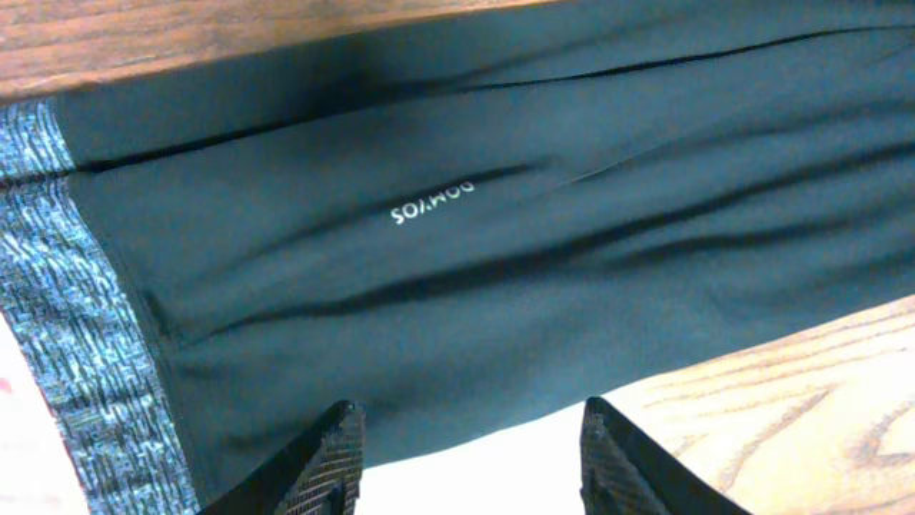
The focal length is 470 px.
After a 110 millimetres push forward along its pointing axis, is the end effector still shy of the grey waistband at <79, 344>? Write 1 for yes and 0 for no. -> 0
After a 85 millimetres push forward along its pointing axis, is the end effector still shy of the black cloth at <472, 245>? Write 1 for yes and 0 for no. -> 1
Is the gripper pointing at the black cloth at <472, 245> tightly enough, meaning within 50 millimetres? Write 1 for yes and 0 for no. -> 1
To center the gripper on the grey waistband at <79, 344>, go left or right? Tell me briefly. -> I'm going with left.
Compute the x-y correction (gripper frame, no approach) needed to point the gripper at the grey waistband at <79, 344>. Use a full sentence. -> It's 150 millimetres to the left and 38 millimetres down in the gripper's frame.
